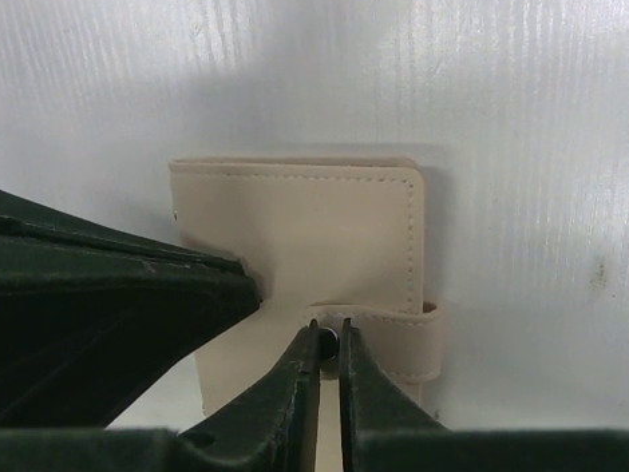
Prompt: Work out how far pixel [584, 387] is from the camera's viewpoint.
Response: 0.140 m.

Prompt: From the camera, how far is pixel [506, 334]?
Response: 0.145 m.

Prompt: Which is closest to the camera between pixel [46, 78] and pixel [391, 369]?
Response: Pixel [391, 369].

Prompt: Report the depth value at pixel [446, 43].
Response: 0.133 m.

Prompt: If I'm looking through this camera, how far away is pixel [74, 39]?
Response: 0.177 m.

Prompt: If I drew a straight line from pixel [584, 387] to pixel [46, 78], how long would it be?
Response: 0.196 m.

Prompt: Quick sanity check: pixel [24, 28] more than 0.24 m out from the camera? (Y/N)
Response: N.

